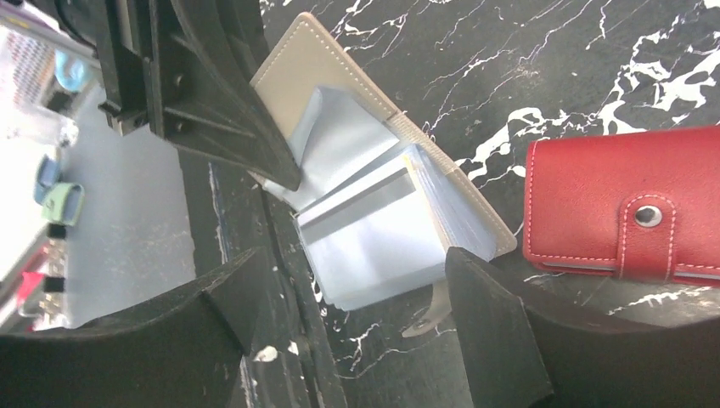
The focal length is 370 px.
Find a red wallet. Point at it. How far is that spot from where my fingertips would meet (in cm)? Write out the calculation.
Where the fingertips would meet: pixel (356, 255), depth ~ 14.9 cm
Red wallet: pixel (623, 189), depth ~ 17.0 cm
Forward = object depth - fingertip depth = 17.0 - 14.9 = 2.1 cm
Right of the fingertips ~ 12.4 cm
Down from the fingertips ~ -2.8 cm
Distance = sqrt(forward**2 + right**2 + down**2) = sqrt(2.1**2 + 12.4**2 + (-2.8)**2) = 12.9 cm
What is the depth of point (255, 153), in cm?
20.3
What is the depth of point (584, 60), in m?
0.224
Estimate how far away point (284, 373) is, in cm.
31.4
